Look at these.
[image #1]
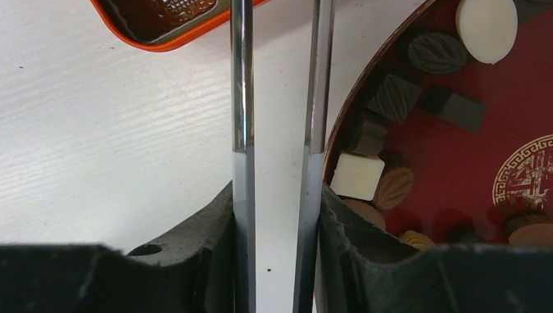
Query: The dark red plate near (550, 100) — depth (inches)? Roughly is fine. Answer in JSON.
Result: {"estimate_in": 8}
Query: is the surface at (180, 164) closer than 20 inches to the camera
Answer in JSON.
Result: {"estimate": true}
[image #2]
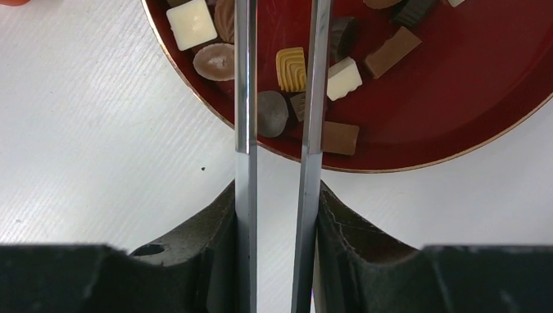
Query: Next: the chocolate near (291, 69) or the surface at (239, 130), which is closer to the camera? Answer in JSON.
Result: {"estimate": "surface at (239, 130)"}
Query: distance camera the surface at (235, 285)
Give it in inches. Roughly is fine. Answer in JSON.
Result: {"estimate_in": 4}
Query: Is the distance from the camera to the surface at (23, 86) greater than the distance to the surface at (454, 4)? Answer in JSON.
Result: {"estimate": true}
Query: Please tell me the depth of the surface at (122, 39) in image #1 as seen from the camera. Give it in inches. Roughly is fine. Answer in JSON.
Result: {"estimate_in": 6}
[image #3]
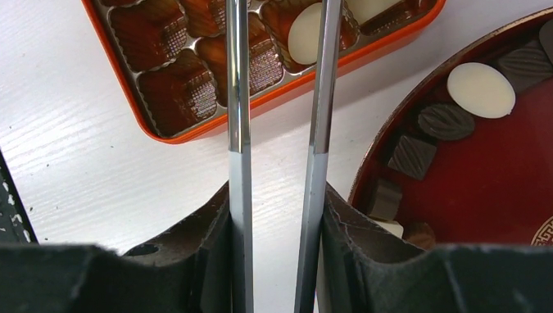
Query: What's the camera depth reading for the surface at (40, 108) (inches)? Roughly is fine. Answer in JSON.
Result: {"estimate_in": 11}
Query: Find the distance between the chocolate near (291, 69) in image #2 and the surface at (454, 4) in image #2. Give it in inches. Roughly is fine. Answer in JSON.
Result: {"estimate_in": 5}
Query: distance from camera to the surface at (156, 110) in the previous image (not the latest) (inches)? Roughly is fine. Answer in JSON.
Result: {"estimate_in": 10}
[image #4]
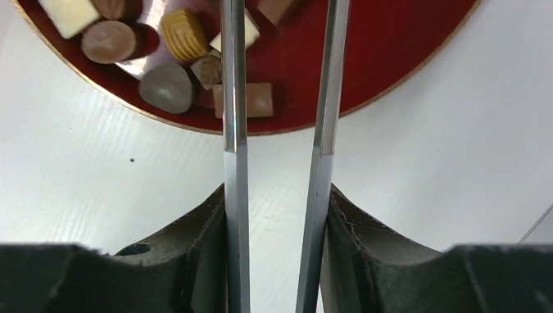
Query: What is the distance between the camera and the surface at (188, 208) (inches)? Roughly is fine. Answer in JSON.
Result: {"estimate_in": 11}
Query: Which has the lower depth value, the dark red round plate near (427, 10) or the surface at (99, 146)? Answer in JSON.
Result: {"estimate": "dark red round plate near (427, 10)"}
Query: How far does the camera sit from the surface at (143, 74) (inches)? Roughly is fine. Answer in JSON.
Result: {"estimate_in": 9}
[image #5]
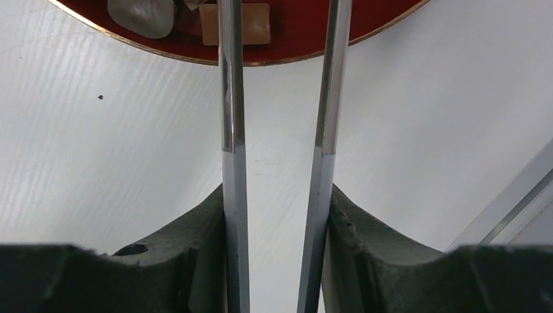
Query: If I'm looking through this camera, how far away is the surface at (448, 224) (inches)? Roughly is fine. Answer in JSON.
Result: {"estimate_in": 11}
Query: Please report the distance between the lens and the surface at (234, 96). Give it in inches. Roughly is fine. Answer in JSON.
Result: {"estimate_in": 4}
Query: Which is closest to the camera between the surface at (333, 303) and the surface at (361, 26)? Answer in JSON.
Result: {"estimate": "surface at (333, 303)"}
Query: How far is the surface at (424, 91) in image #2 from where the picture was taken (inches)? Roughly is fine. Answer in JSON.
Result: {"estimate_in": 10}
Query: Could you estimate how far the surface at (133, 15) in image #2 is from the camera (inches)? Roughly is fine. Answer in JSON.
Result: {"estimate_in": 10}
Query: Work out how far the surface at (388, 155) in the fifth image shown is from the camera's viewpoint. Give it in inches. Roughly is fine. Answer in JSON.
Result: {"estimate_in": 10}
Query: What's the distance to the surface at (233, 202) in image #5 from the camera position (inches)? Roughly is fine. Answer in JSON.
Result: {"estimate_in": 4}
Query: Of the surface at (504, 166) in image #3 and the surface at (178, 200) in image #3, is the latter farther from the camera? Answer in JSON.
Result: {"estimate": true}
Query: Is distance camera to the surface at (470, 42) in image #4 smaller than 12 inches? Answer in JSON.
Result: {"estimate": true}
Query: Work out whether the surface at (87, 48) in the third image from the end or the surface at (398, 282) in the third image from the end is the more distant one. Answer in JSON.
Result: {"estimate": "surface at (87, 48) in the third image from the end"}
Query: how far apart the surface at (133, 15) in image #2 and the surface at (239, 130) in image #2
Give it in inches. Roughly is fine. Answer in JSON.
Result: {"estimate_in": 8}
